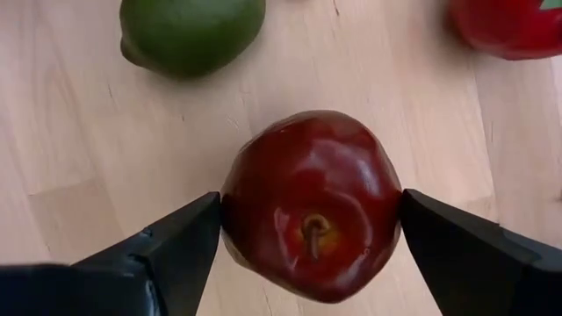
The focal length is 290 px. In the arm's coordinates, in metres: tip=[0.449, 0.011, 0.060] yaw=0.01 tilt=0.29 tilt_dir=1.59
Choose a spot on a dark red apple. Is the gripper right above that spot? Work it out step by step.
Dark red apple: at (306, 175)
Where the gripper would land: (308, 207)
Error right in the image ≈ -0.002 m
Error up in the image ≈ 0.014 m
Image right, in the arm's axes = (cos(yaw), sin(yaw)) = (cos(0.01), sin(0.01)) = (1.000, 0.010)
Image up, in the arm's axes = (-sin(yaw), cos(yaw)) = (-0.010, 1.000)
Move = error right × image right + error up × image up = -0.002 × (1.000, 0.010) + 0.014 × (-0.010, 1.000) = (-0.002, 0.014) m
New position = tip + move = (0.449, 0.011) + (-0.002, 0.014) = (0.447, 0.025) m
Length of the move = √((-0.002)² + 0.014²) = 0.014 m
Lined up (within 0.02 m)? 0.014 < 0.02, so yes
